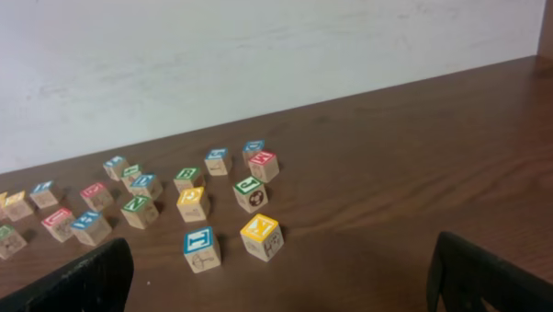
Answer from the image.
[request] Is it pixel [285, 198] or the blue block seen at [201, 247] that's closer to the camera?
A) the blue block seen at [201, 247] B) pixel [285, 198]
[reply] A
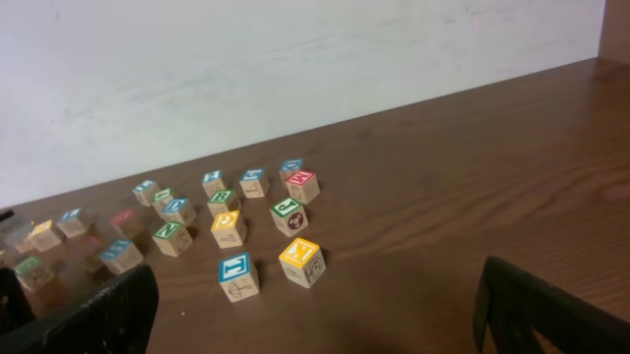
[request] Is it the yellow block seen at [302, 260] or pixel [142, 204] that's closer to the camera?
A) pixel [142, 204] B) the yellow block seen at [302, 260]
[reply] B
